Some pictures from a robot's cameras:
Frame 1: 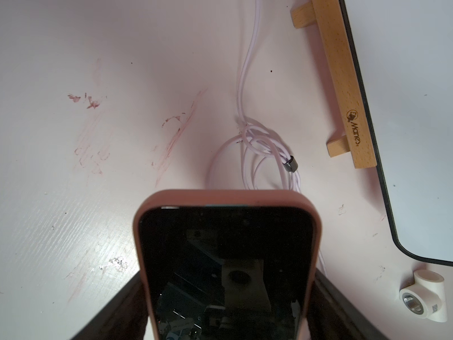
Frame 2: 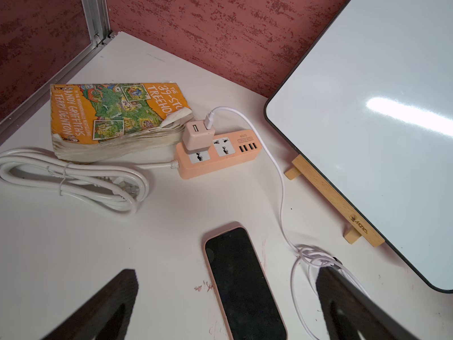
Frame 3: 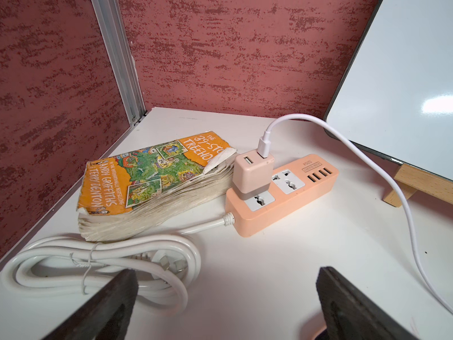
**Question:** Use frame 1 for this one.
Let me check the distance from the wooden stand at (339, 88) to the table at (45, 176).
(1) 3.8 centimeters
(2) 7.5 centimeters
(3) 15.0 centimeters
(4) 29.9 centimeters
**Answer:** (4) 29.9 centimeters

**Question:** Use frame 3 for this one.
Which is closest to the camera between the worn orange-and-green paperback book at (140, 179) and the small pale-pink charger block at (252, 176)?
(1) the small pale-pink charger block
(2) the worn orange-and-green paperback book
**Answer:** (1) the small pale-pink charger block

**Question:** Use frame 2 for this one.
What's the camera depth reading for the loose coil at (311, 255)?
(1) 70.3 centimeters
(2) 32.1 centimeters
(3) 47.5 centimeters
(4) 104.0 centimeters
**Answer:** (2) 32.1 centimeters

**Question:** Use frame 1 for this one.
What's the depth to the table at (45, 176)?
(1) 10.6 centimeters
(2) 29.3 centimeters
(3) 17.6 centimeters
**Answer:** (3) 17.6 centimeters

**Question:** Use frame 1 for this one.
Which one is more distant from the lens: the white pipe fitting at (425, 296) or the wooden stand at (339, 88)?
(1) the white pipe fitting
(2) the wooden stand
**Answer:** (1) the white pipe fitting

